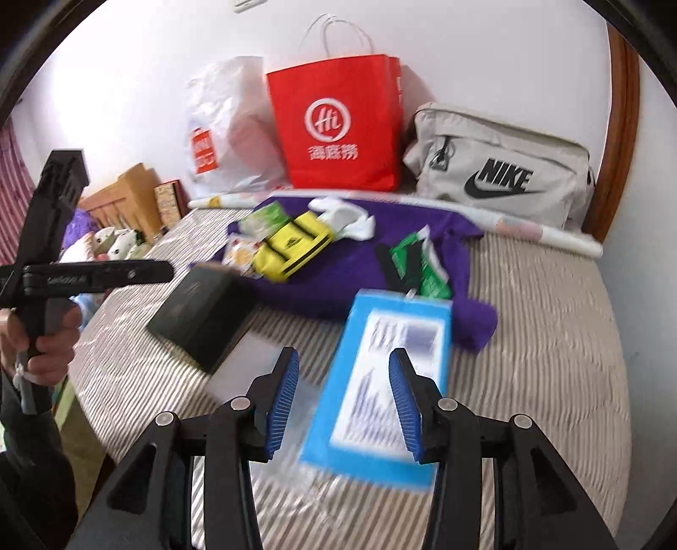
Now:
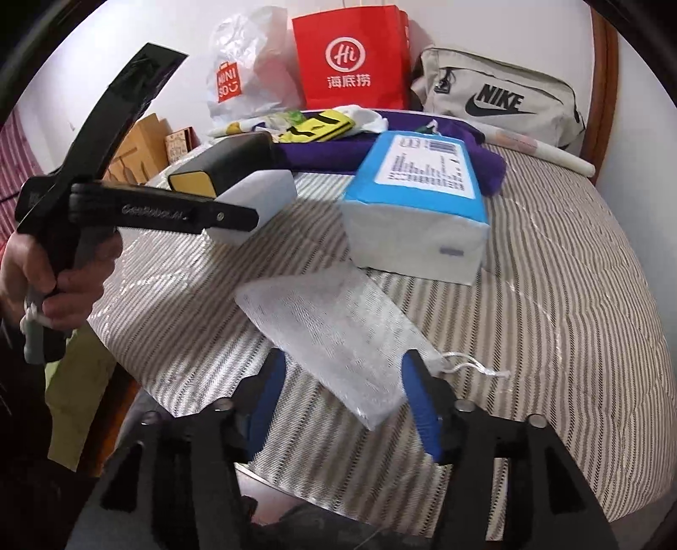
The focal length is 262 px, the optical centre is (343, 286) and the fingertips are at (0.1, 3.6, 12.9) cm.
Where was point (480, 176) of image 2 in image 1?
[464, 340]
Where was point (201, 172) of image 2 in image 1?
[174, 342]
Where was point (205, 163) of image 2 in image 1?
[176, 329]
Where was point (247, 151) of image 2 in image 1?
[216, 305]
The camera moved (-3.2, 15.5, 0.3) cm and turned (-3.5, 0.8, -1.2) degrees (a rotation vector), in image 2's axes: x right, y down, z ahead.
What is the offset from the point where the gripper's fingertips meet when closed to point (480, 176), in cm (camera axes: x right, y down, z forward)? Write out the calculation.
Match in image 1: (464, 340)
Lens distortion: too large to triangulate
Depth ≈ 23.5 cm
Right of the camera ≈ 14.7 cm
Down from the camera ≈ -11.9 cm
Offset = (right, down, depth) - fingertips = (14.7, -11.9, 23.5) - (0.1, 3.6, 12.9) = (14.6, -15.5, 10.6) cm
Would the fingertips close on that exact spot? no
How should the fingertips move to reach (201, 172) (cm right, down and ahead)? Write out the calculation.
Match in image 1: (174, 342)
Lens distortion: too large to triangulate
Depth ≈ 21.4 cm
Right of the camera ≈ -14.2 cm
Down from the camera ≈ -11.4 cm
Offset = (right, down, depth) - fingertips = (-14.2, -11.4, 21.4) - (0.1, 3.6, 12.9) = (-14.3, -15.0, 8.5) cm
Would the fingertips close on that exact spot? no
